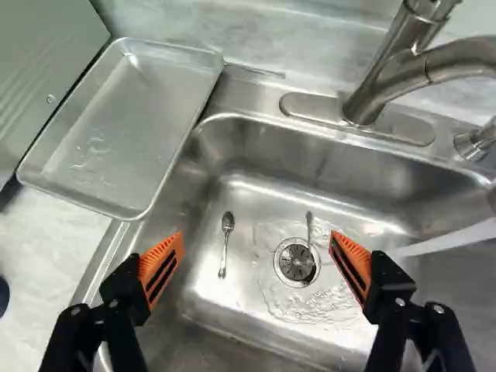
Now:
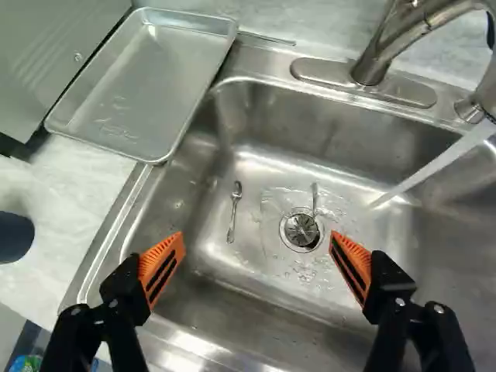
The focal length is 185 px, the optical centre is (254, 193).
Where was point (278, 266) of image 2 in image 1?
[272, 303]
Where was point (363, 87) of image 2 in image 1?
[356, 126]
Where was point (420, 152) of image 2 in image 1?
[416, 185]
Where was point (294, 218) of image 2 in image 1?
[288, 250]
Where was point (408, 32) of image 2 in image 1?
[406, 82]
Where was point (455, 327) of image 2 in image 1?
on the gripper
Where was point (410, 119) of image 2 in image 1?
[405, 157]
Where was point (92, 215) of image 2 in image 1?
[68, 277]
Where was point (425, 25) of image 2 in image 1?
[425, 79]
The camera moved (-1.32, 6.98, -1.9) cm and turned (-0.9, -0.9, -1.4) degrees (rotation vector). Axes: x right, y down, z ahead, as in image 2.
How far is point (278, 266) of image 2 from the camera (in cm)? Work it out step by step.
Same point in image 1: (272, 303)
Lens distortion: small
Corrected for the turn = (272, 303) rotated by (0.9, 0.9, 1.4) degrees = (272, 300)
Shift in y = 300 - 266 = 34 px
Pixels from centre = 300 - 193 = 107 px
Depth = (focal length * move down - pixels from centre * move ahead) / shift = (185 * 6.98 - 107 * (-1.9)) / 34 = (1291.3 - (-203.3)) / 34 = 1494.6 / 34 = 44.0 cm
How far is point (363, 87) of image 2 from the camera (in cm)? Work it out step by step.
Same point in image 1: (356, 126)
Lens distortion: small
Corrected for the turn = (356, 126) rotated by (0.9, 0.9, 1.4) degrees = (362, 125)
Shift in y = 125 - 87 = 38 px
Pixels from centre = 125 - 193 = -68 px
Depth = (focal length * move down - pixels from centre * move ahead) / shift = (185 * 6.98 - (-68) * (-1.9)) / 38 = (1291.3 - 129.2) / 38 = 1162.1 / 38 = 30.6 cm
